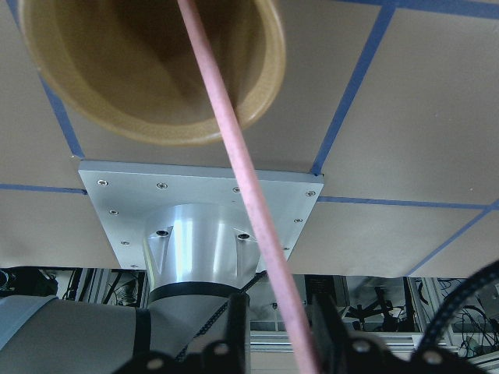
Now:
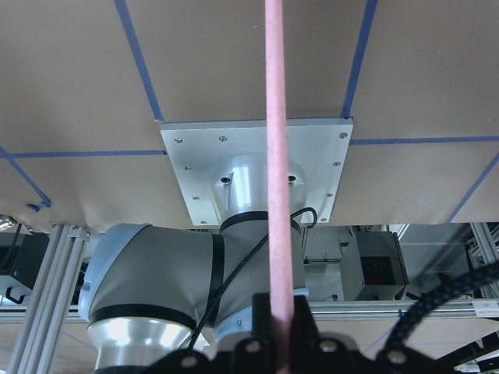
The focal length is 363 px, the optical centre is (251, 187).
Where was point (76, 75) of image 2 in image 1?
out of view
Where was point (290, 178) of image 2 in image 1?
[242, 236]
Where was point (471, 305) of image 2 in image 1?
[411, 339]
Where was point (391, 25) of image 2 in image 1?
[388, 80]
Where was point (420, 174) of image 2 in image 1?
[387, 234]
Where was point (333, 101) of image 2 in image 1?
[303, 156]
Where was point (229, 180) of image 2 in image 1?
[167, 233]
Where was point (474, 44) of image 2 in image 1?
[478, 113]
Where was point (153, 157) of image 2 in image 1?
[69, 196]
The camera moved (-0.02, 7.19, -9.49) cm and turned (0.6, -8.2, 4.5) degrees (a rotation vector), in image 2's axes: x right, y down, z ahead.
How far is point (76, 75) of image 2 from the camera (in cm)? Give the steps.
In image 1: out of view, so can't triangulate
Depth ≈ 41.2 cm
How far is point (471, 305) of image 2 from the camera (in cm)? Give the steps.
In image 1: (411, 339)
Lens distortion: small
Corrected for the turn = (411, 339) rotated by (-0.6, 8.2, -4.5) degrees = (492, 340)
Shift in y = 340 - 305 = 35 px
Pixels from centre = 340 - 187 = 153 px
Depth = (focal length · move down - pixels from centre · move ahead) / shift = (363 · 7.19 - 153 · (-9.49)) / 35 = (2609.97 - (-1451.97)) / 35 = 4061.94 / 35 = 116.1 cm
